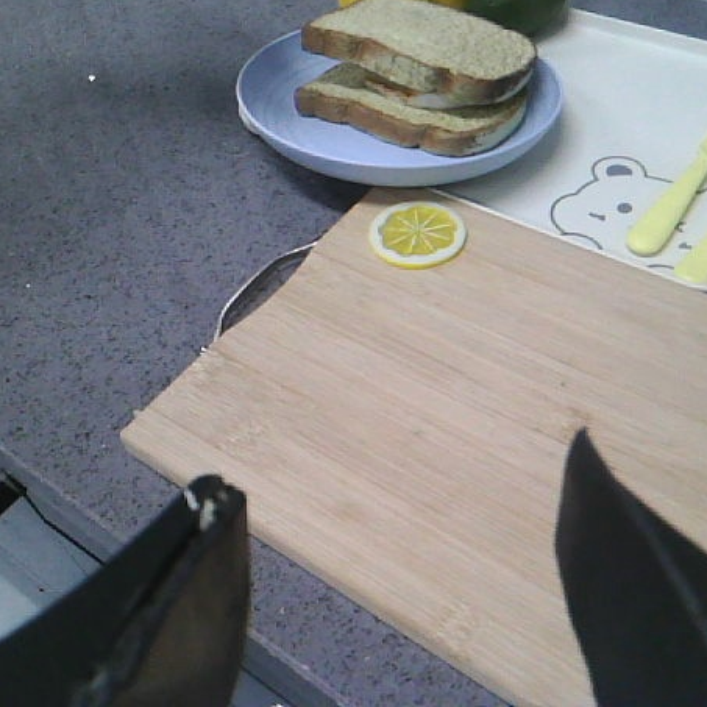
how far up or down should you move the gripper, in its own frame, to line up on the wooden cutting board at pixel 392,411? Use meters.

Down by 0.108 meters

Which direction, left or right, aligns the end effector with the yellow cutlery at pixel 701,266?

Right

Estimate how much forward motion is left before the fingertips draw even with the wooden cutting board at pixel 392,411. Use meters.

0.242 meters

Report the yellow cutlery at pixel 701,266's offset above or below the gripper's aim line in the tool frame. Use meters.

Down by 0.060 meters

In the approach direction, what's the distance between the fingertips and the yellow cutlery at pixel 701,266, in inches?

13.1 inches

